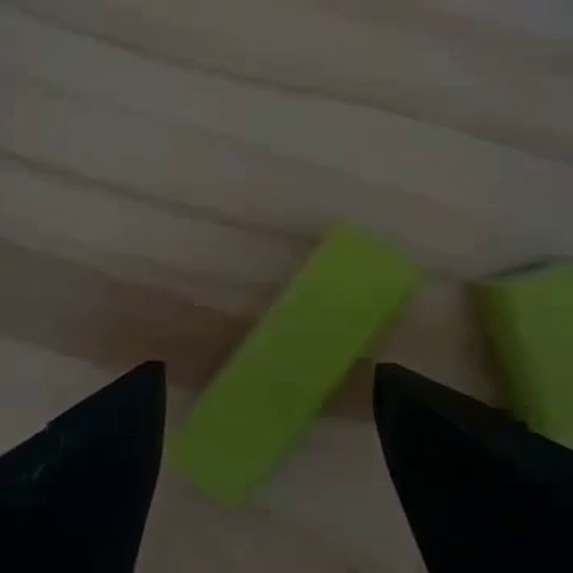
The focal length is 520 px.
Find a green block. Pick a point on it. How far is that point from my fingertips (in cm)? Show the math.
Where the fingertips would meet: at (272, 378), depth: about 10.9 cm
Green block: at (327, 317), depth: about 12.6 cm
Ahead = object depth - fingertip depth = 12.6 - 10.9 = 1.7 cm
Right of the fingertips: about 1.5 cm
Down from the fingertips: about -1.2 cm
Straight-line distance = sqrt(ahead^2 + right^2 + down^2) = sqrt(1.7^2 + 1.5^2 + (-1.2)^2) = 2.6 cm
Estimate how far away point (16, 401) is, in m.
0.15
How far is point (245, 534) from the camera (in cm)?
14.6
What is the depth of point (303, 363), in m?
0.13
